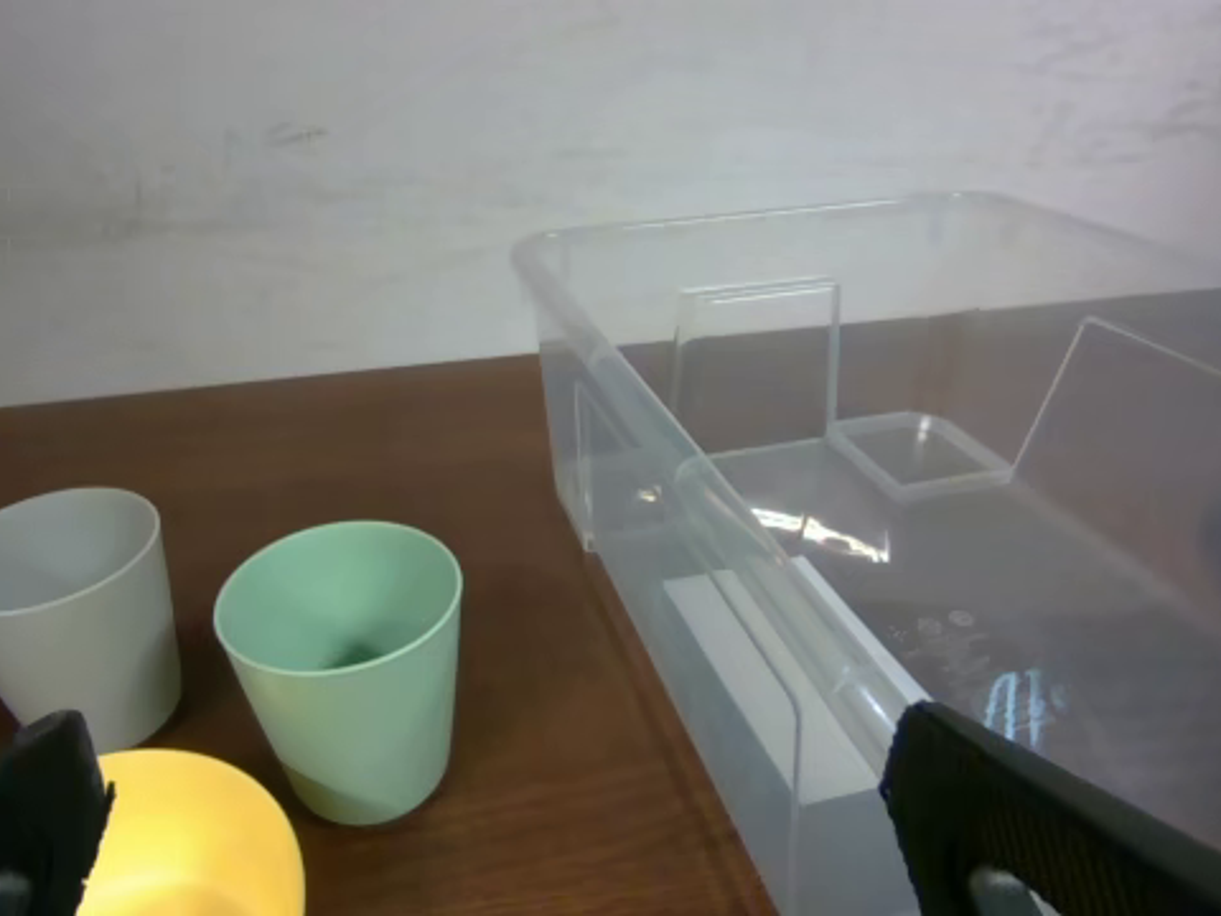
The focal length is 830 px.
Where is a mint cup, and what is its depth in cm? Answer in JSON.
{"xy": [339, 601], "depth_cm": 30.7}
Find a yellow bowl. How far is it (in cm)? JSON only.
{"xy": [199, 848], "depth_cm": 25.9}
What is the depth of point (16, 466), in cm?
52.5
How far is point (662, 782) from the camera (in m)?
0.297
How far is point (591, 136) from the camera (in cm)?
57.2
